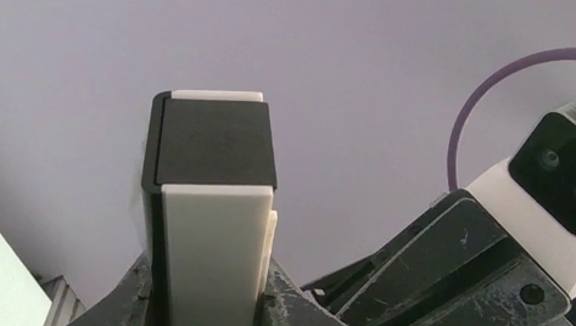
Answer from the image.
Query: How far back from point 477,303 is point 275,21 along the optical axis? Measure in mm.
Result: around 513 millimetres
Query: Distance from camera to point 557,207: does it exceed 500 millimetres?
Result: no
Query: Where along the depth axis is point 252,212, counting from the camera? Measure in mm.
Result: around 87 millimetres
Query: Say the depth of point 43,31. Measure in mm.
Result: around 654 millimetres
